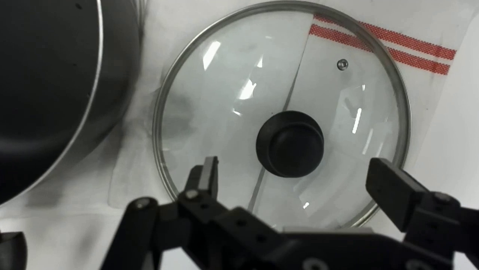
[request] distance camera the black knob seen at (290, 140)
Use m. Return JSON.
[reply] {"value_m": 0.237}
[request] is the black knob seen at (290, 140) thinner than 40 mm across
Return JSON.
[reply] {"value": false}
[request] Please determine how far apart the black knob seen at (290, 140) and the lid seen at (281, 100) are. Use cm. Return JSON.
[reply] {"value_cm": 5.2}
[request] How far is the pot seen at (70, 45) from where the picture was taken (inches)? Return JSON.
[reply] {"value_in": 10.1}
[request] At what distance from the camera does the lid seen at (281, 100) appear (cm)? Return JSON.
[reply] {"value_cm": 27.2}
